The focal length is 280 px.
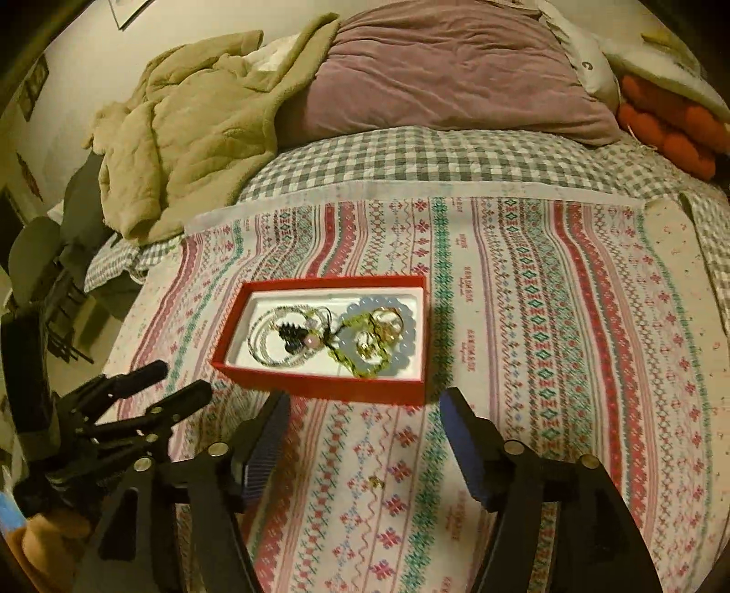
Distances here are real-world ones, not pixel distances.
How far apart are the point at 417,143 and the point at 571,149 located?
0.298 metres

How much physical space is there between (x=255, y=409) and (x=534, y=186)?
0.430 m

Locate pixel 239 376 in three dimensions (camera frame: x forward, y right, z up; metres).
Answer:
(0.226, -0.111, -0.048)

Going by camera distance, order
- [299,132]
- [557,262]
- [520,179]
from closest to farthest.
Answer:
[557,262], [520,179], [299,132]

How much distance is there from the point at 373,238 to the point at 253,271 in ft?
0.537

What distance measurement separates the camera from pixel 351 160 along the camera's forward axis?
39.4 centimetres

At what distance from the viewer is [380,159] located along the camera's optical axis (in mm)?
378

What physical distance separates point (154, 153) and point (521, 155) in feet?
2.770

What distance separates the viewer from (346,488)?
193 mm

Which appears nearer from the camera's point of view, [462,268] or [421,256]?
[462,268]

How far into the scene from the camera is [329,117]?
481mm

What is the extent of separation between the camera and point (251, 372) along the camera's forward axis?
20.8cm

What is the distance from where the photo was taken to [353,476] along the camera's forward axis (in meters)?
0.198

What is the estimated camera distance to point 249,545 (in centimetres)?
16.9

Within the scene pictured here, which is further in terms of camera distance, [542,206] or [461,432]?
[542,206]

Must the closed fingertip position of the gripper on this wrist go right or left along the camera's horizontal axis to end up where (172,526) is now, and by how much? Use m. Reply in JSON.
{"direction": "left", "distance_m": 0.060}

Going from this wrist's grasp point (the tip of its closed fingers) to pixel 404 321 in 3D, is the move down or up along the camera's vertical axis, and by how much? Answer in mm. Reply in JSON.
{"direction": "up", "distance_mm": 37}

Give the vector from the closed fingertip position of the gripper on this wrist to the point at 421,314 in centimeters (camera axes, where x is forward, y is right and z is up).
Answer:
(9.3, 4.3, 4.2)

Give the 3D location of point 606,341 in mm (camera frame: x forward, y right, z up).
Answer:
(196, 230, -19)

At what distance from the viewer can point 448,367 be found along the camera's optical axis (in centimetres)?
23.5

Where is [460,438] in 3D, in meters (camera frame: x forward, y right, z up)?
(0.085, 0.031, -0.039)

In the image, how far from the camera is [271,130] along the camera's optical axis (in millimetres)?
469

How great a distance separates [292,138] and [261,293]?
0.467 m

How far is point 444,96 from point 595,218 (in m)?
0.382

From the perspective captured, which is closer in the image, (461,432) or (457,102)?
(461,432)

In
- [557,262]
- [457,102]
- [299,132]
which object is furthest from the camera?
[299,132]

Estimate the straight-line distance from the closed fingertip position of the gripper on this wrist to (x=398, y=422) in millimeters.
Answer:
100
